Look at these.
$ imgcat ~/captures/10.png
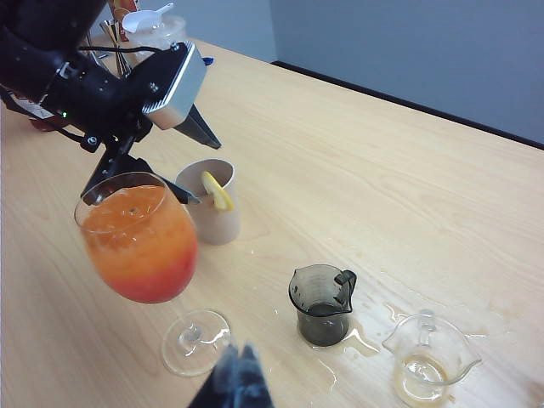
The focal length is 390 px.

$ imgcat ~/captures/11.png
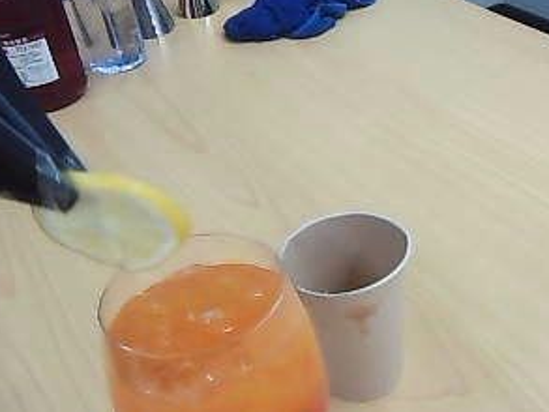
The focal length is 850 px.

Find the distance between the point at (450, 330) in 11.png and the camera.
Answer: 0.537 metres.
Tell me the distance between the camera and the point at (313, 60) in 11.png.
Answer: 0.907 metres.
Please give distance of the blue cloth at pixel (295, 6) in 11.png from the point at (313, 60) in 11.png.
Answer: 0.103 metres.
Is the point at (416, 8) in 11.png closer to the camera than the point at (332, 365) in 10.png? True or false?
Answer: False.
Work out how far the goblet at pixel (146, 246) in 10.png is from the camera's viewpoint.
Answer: 0.267 metres.
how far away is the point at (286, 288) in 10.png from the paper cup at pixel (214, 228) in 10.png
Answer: 0.117 metres.
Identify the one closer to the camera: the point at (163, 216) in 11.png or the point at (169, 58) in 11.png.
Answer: The point at (163, 216) in 11.png.
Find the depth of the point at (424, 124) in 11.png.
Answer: 0.760 metres.
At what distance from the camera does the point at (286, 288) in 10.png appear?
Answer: 0.442 metres.
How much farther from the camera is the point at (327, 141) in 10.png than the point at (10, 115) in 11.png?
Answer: 0.380 metres.
